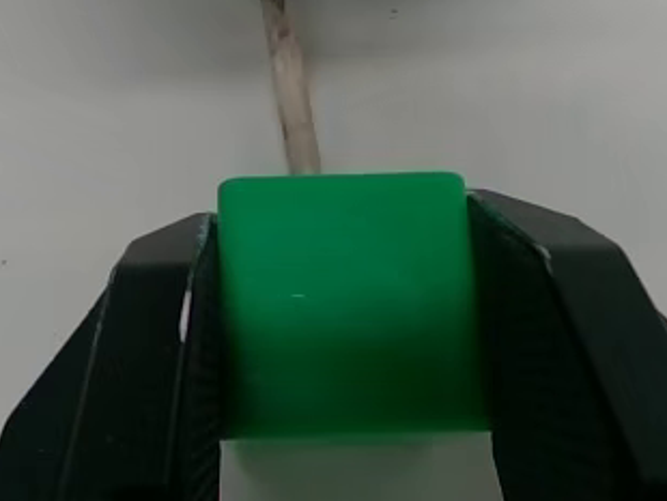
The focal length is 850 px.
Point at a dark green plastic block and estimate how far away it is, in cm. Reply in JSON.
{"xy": [349, 280], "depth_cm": 8.7}
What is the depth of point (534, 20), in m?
0.14
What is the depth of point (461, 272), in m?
0.09
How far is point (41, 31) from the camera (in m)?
0.13
